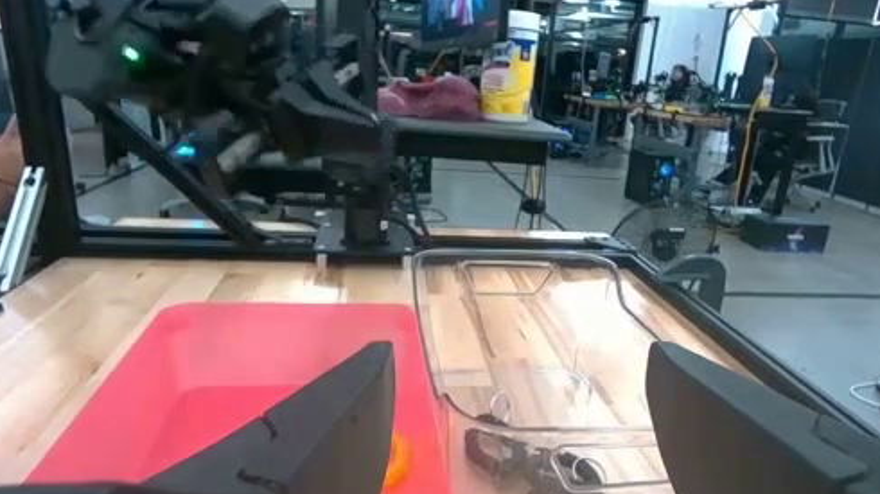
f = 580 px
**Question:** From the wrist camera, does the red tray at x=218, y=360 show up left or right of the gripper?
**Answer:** Left.

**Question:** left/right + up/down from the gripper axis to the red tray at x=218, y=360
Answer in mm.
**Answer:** Left 204 mm, down 167 mm.

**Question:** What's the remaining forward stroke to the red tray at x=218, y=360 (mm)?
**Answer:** 294 mm.

